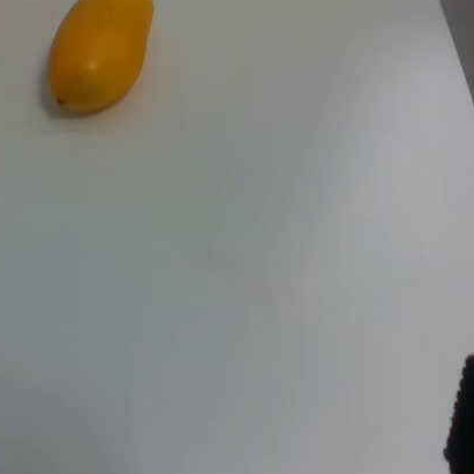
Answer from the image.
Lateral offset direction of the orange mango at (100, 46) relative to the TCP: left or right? Left.
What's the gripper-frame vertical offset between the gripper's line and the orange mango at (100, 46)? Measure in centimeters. Up: 1.3 cm.
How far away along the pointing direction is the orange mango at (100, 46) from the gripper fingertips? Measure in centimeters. Approx. 37.9 cm.
